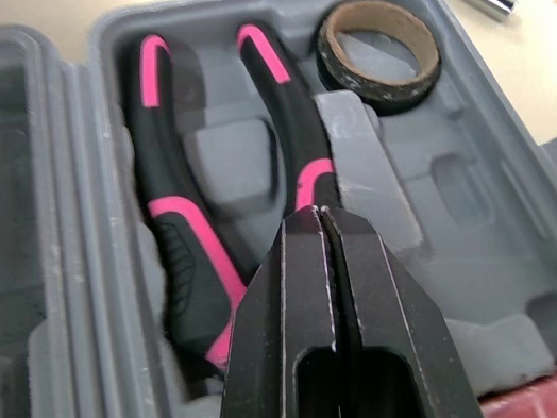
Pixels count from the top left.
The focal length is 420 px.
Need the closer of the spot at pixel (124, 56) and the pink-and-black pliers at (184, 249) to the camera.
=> the pink-and-black pliers at (184, 249)
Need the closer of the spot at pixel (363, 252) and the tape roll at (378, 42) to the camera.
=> the spot at pixel (363, 252)
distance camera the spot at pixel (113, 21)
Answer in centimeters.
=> roughly 12.2cm
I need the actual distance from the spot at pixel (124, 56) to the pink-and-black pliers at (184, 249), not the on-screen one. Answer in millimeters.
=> roughly 65mm
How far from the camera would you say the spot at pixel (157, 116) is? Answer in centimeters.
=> roughly 11.4cm
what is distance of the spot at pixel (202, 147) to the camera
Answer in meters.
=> roughly 0.119m
